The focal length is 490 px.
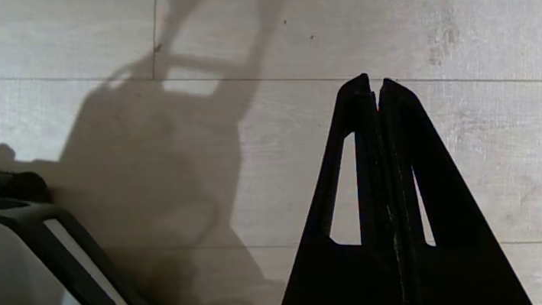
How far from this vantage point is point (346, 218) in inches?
22.97

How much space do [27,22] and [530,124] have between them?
0.611 metres

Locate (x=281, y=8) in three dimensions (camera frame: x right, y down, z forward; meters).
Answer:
(0.013, -0.173, 0.583)

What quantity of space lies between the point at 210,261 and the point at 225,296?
4.5 cm

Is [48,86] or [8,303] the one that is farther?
[48,86]

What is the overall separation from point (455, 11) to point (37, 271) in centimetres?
49.6

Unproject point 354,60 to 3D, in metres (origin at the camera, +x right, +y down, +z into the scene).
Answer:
(0.100, -0.111, 0.578)

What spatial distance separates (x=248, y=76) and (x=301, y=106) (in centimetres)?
7.3

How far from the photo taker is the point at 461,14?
0.564 metres

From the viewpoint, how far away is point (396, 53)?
22.55 inches

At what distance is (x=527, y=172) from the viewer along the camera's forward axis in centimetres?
56.6

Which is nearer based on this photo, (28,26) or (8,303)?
(8,303)

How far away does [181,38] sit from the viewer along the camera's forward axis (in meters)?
0.595

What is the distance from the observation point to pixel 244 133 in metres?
0.593

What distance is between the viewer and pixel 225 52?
59.1 cm

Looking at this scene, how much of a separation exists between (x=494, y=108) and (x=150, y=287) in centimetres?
45.8

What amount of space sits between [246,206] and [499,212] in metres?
0.303

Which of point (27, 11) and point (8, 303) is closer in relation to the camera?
point (8, 303)

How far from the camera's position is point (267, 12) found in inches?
23.01

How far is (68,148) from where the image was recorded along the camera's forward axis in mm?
611

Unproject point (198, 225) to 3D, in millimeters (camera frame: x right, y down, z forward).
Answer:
(-82, 83, 602)
